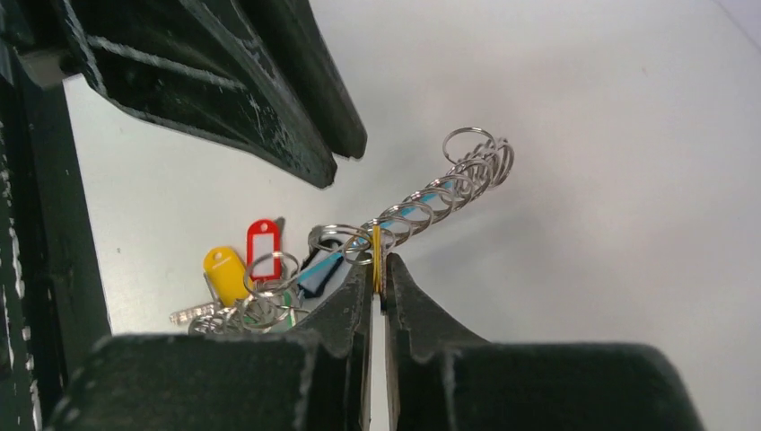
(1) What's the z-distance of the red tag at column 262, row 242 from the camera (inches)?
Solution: 10.6 inches
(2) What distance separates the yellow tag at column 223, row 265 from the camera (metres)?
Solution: 0.257 metres
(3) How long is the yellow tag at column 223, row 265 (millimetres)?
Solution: 40 millimetres
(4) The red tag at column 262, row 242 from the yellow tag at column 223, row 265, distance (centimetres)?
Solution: 2.9 centimetres
